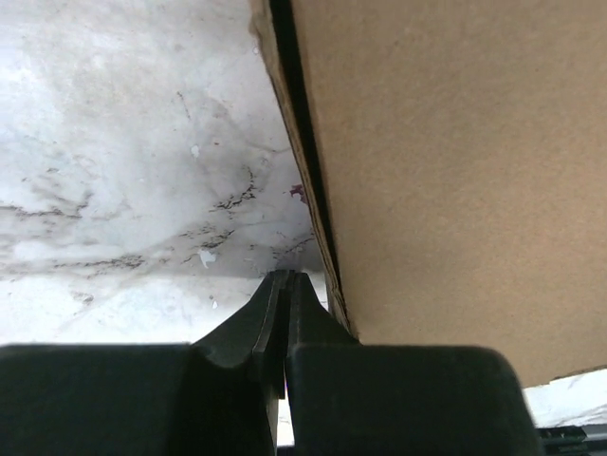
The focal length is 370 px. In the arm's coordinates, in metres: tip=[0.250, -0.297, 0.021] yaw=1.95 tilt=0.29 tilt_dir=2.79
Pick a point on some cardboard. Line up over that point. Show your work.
Cardboard: pixel (451, 146)
Where the gripper would land: (287, 270)
Error right in the image ≈ 0.043 m
Error up in the image ≈ 0.062 m
Image right, in the arm's axes = (cos(yaw), sin(yaw)) = (cos(1.95), sin(1.95)) = (-0.370, 0.929)
Image up, in the arm's axes = (-sin(yaw), cos(yaw)) = (-0.929, -0.370)
Move = error right * image right + error up * image up = 0.043 * (-0.370, 0.929) + 0.062 * (-0.929, -0.370) = (-0.074, 0.017) m
New position = tip + move = (0.250, -0.297) + (-0.074, 0.017) = (0.176, -0.280) m
Length of the move = sqrt((-0.074)^2 + 0.017^2) = 0.076 m
Already lined up (within 0.02 m)? 0.076 >= 0.02, so no
